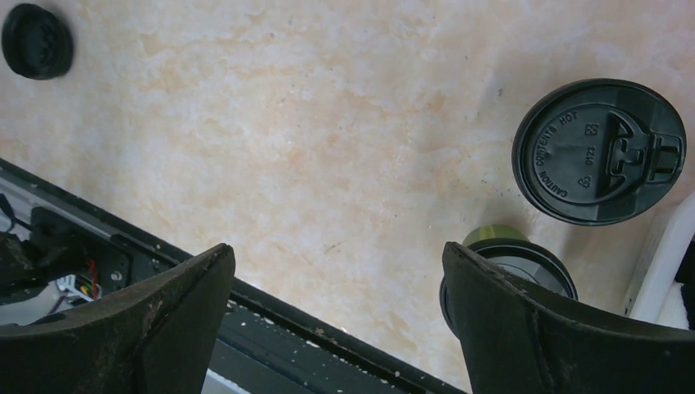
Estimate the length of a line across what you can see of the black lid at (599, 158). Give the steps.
Physical size ≈ 8.7 cm
Endpoints: (599, 79), (599, 225)
Apparent size = 225 - 79 = 146 px
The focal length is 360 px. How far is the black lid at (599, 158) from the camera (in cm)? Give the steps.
Distance = focal length × physical size / apparent size = 360 × 8.7 / 146 = 21.5 cm
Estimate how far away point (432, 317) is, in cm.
38.3
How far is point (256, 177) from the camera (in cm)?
42.0
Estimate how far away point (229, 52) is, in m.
0.400
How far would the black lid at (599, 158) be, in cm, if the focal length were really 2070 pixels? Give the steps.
Distance = focal length × physical size / apparent size = 2070 × 8.7 / 146 = 123.3 cm
